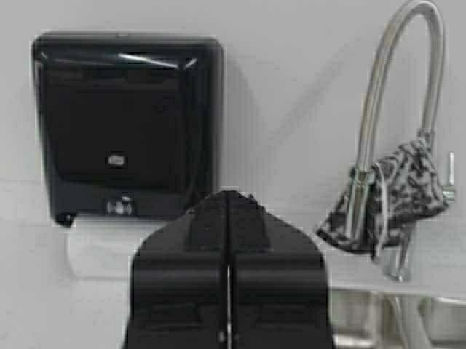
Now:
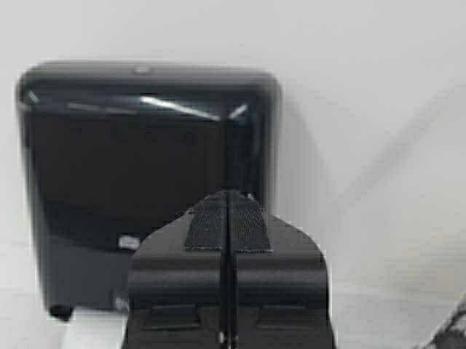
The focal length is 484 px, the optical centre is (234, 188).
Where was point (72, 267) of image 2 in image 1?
[74, 183]
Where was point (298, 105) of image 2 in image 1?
[239, 64]
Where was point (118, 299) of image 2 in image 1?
[109, 205]
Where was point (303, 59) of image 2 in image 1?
[241, 29]
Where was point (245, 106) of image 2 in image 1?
[195, 59]
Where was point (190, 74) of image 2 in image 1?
[157, 39]
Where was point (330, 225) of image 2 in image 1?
[267, 155]
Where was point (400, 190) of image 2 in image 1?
[316, 126]
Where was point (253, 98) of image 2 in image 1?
[201, 52]
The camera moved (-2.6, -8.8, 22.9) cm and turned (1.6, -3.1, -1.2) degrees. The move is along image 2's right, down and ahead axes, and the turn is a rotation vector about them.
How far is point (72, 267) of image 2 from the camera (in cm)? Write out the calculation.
Match in image 1: (74, 183)
Lens distortion: small
With the camera's turn undone = (74, 183) rotated by (-1.6, 3.1, 1.2) degrees = (103, 193)
Disparity in y = 193 - 267 = -74 px
Pixels from centre = 193 - 188 = 5 px
Depth = (focal length * move down - pixels from centre * move ahead) / disparity = (484 * (-8.8) - 5 * 22.9) / (-74) = (-4259.2 - 114.5) / (-74) = -4373.7 / (-74) = 59.1 cm
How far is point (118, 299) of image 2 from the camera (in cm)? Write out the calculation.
Match in image 1: (109, 205)
Lens distortion: small
With the camera's turn undone = (109, 205) rotated by (-1.6, 3.1, 1.2) degrees = (136, 216)
Disparity in y = 216 - 299 = -83 px
Pixels from centre = 216 - 188 = 28 px
Depth = (focal length * move down - pixels from centre * move ahead) / disparity = (484 * (-8.8) - 28 * 22.9) / (-83) = (-4259.2 - 641.2) / (-83) = -4900.4 / (-83) = 59.0 cm
